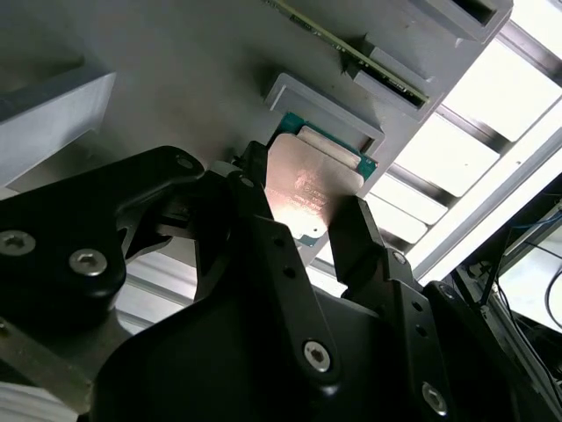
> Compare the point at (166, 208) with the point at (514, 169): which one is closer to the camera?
point at (166, 208)
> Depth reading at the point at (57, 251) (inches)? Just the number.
2.6
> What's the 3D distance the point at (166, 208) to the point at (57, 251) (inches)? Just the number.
1.6
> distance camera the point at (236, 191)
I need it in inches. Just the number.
4.2
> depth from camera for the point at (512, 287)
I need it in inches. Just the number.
47.0
